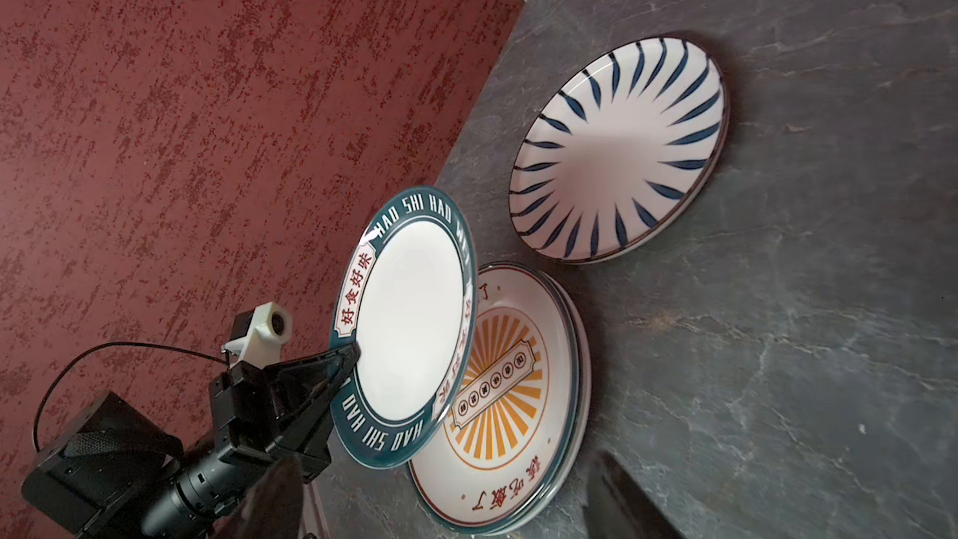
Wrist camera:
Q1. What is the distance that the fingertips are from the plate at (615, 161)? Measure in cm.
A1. approx. 33.5 centimetres

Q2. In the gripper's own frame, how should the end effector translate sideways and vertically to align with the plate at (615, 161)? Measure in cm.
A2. right by 15.6 centimetres and down by 2.9 centimetres

